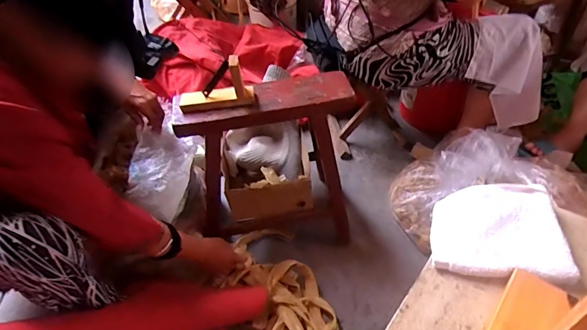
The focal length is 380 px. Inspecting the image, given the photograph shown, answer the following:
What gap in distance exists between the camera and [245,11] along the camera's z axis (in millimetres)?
1856

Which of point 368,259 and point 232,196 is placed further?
point 368,259

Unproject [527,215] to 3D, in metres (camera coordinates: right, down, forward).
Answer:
(0.312, 0.068, 0.504)

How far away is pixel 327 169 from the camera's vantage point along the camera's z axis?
0.912 metres

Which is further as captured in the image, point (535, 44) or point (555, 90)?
point (555, 90)

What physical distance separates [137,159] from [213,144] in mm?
171

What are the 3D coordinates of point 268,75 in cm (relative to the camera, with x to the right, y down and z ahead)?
(-6.4, -23.1, 97.3)

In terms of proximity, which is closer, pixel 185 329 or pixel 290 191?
pixel 185 329

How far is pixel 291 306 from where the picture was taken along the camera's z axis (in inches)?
33.73

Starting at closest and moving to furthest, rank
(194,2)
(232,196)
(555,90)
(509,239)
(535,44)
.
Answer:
(509,239) < (232,196) < (535,44) < (555,90) < (194,2)

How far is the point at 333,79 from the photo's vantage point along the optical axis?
865 mm

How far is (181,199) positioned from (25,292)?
323mm

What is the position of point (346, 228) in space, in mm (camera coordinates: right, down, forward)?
(143, 169, 1006)

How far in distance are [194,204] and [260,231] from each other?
0.189 metres

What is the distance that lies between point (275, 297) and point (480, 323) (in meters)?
0.543

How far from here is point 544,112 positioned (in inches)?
49.13

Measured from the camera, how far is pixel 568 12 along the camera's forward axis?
4.190 ft

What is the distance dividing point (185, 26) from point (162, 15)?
33.97 inches

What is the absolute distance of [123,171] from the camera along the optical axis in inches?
32.28

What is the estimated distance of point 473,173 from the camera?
3.121 ft

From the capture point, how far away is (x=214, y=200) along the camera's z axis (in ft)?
2.970

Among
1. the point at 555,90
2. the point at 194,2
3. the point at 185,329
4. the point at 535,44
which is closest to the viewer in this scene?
the point at 185,329

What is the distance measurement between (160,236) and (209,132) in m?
0.231
